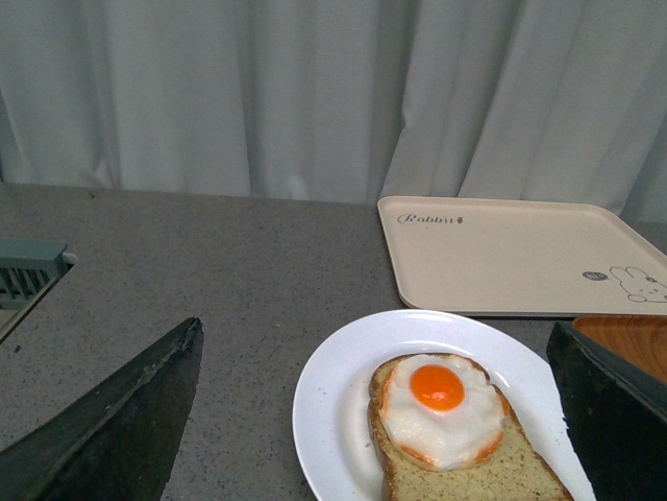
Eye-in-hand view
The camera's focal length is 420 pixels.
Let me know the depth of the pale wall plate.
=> I don't see a pale wall plate.
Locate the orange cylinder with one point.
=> This image doesn't seem to have an orange cylinder in it.
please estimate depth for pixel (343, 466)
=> approx. 28.2 centimetres
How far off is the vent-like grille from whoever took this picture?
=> approx. 46.0 centimetres
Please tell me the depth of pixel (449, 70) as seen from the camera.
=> approx. 54.8 centimetres
